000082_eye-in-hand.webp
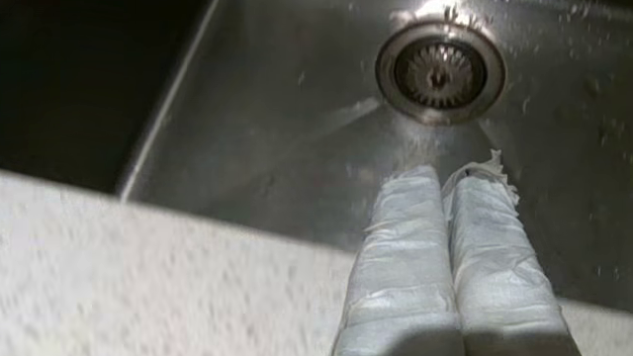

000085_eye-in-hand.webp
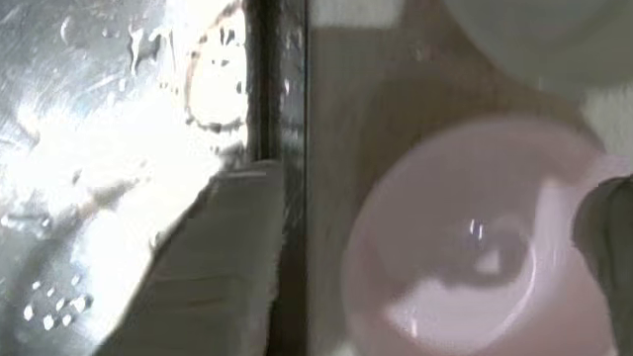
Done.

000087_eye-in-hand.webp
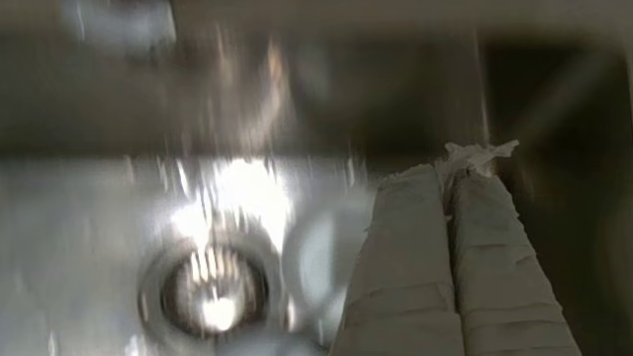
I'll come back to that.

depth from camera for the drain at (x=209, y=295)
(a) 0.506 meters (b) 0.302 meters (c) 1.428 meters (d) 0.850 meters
a
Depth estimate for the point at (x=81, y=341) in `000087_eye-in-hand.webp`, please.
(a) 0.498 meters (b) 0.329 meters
a
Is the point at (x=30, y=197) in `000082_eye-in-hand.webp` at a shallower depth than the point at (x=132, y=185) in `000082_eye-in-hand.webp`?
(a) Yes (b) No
a
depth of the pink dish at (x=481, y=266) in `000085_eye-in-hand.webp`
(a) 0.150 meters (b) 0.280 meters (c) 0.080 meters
b
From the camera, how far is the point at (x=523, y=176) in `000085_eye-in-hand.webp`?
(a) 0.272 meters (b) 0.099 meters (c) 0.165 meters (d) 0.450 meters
a
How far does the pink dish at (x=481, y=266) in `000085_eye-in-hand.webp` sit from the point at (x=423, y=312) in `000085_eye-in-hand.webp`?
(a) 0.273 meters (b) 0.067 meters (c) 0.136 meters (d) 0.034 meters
d
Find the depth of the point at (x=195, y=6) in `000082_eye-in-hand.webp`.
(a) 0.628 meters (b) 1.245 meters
a
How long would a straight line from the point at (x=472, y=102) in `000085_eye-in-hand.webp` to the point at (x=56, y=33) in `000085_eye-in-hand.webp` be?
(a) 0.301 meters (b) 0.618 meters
a
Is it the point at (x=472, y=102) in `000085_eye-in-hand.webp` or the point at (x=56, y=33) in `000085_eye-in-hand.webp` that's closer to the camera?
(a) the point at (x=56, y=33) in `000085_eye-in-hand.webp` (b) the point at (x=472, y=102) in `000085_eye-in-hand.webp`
b
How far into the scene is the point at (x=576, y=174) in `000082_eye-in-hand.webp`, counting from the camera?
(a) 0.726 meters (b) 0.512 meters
b
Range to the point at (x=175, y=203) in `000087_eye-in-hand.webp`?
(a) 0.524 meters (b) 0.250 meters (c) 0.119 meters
a
